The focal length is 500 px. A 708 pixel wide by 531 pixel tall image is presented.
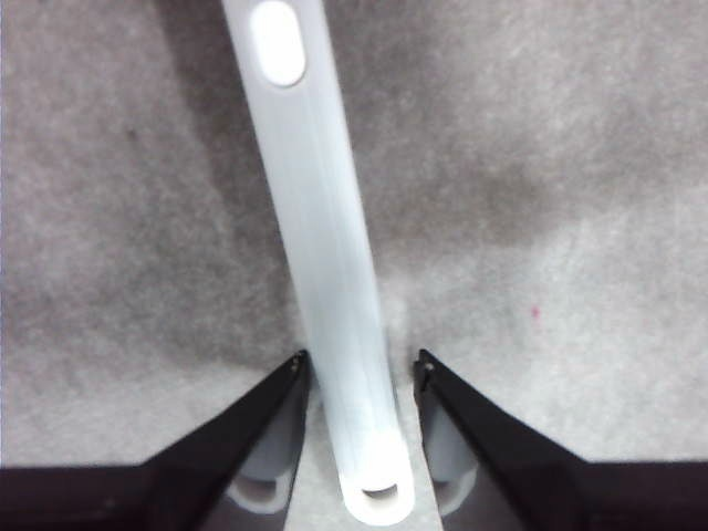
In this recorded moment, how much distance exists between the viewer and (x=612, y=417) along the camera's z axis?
0.14m

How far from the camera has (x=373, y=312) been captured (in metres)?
0.12

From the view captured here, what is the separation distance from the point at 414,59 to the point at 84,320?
102mm

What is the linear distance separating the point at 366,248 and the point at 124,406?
7.6 cm

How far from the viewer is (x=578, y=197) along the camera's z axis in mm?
128

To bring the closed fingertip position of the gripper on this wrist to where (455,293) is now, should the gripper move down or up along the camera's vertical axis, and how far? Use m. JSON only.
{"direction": "up", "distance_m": 0.020}

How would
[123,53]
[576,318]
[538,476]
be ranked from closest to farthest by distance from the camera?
[538,476] → [123,53] → [576,318]

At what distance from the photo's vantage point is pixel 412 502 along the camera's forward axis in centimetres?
13.8

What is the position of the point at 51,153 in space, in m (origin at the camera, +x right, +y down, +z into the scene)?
(-0.072, -0.026, 0.116)

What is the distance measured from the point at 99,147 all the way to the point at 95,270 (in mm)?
29

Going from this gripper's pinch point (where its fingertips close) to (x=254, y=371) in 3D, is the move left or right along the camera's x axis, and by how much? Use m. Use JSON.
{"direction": "left", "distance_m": 0.028}

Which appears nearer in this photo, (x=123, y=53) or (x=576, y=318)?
(x=123, y=53)

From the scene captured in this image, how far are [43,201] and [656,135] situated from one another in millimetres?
150

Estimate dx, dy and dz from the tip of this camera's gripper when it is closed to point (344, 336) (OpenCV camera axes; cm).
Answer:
(-0.4, -1.0, -1.4)

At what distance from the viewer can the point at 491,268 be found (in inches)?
5.15

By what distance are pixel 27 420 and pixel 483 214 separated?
129 millimetres

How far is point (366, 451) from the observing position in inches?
5.04

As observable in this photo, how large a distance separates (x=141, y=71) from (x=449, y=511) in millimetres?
116

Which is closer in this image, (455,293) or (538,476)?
(538,476)

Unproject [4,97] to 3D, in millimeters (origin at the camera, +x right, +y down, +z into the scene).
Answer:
(-81, -38, 113)

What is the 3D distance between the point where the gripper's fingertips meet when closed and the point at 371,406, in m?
0.01

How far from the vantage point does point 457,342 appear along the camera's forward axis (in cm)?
13.5

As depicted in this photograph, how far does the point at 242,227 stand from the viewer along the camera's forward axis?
0.12m

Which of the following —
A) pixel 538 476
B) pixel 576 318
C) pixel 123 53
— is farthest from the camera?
pixel 576 318

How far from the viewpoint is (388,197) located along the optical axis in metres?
0.12

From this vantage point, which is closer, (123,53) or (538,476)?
(538,476)

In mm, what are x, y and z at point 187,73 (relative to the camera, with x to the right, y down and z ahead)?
(-40, -44, 115)
